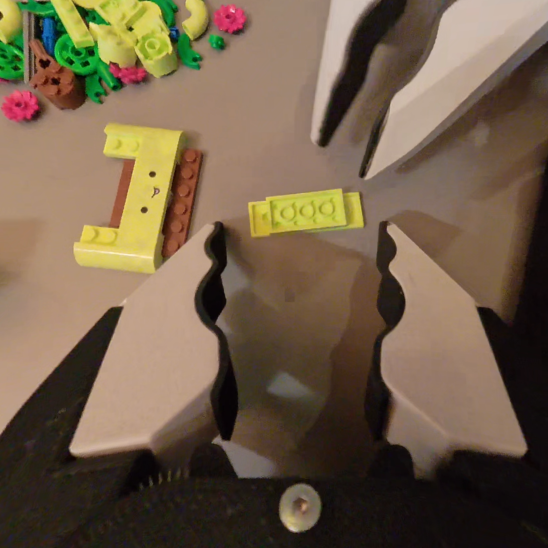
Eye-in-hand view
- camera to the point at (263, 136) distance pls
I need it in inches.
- Somewhere near 6.4in.
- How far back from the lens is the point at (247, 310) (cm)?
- The depth is 14.9cm.
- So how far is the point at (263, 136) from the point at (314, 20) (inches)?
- Close to 2.7in.
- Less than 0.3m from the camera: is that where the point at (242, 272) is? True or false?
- true
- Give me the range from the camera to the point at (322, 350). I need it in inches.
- Maybe 5.7in.
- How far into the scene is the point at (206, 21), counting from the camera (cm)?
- Looks like 17.0cm.
